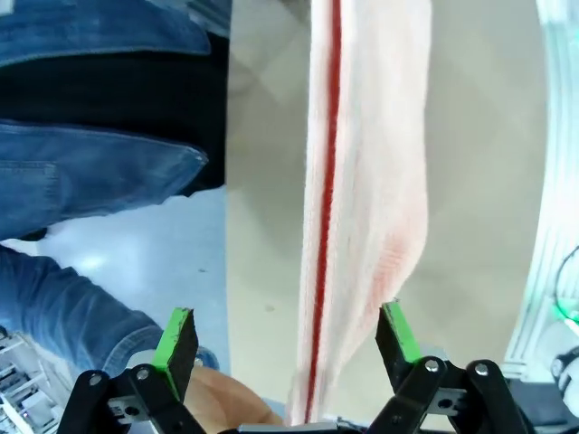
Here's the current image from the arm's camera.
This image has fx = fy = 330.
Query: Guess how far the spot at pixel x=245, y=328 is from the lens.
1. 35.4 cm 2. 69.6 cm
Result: 2. 69.6 cm
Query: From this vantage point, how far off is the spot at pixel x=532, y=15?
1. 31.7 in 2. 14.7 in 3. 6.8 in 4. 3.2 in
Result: 2. 14.7 in
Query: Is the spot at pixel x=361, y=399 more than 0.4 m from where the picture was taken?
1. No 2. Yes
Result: 2. Yes
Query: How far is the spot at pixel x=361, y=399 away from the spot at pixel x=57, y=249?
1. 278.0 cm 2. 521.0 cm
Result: 1. 278.0 cm
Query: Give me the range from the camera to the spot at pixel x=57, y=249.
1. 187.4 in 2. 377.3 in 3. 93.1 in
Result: 3. 93.1 in
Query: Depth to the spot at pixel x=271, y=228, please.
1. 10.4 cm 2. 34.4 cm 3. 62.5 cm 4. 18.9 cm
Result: 3. 62.5 cm
